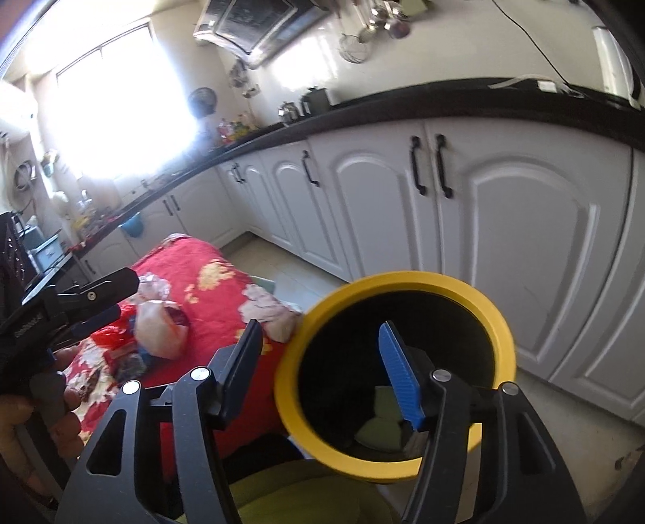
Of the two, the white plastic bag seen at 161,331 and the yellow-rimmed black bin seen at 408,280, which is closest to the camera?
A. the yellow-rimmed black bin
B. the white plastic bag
B
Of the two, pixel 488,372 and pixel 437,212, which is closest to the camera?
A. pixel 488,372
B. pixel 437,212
A
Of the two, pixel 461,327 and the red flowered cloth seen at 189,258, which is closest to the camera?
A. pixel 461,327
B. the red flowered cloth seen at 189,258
A
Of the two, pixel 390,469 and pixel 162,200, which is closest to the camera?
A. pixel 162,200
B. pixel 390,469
B
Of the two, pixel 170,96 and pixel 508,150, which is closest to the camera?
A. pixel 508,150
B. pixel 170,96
A
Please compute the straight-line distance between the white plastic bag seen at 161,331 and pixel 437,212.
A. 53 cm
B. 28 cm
A
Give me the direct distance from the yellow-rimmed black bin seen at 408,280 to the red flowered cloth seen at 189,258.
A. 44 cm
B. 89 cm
A
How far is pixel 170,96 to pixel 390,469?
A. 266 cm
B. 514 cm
A
